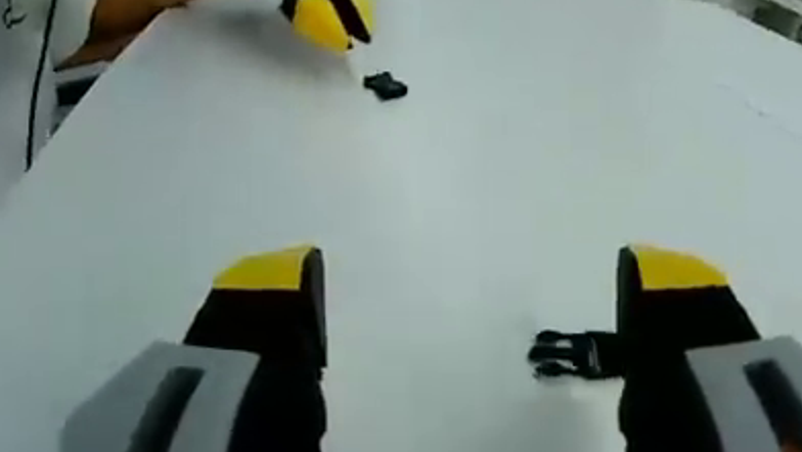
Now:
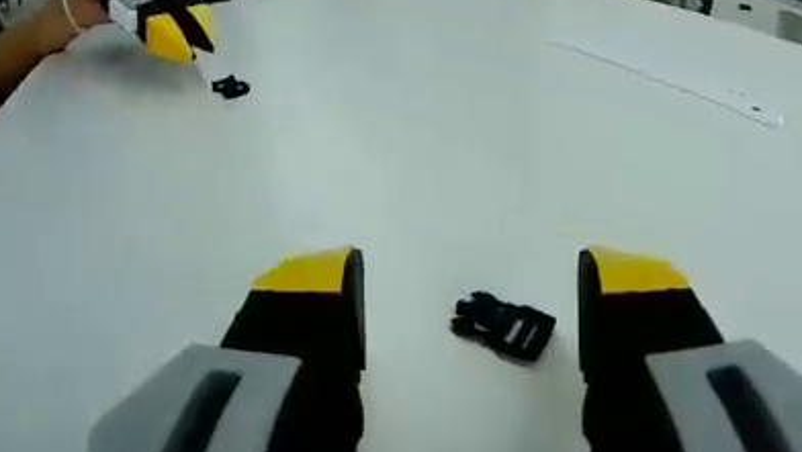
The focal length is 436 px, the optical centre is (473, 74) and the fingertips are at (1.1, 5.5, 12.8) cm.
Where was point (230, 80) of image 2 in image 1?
[385, 78]
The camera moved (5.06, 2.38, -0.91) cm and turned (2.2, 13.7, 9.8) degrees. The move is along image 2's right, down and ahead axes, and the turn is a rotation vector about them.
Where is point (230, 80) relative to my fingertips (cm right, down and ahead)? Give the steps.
Same point in image 1: (385, 78)
Lens distortion: too large to triangulate
Depth ≈ 29.0 cm
Right of the camera ≈ -18.2 cm
Down from the camera ≈ 0.5 cm
Offset = (right, down, depth) − fingertips = (-18.2, 0.5, 29.0) − (1.1, 5.5, 12.8) = (-19.3, -5.0, 16.2) cm
Between the fingers? no
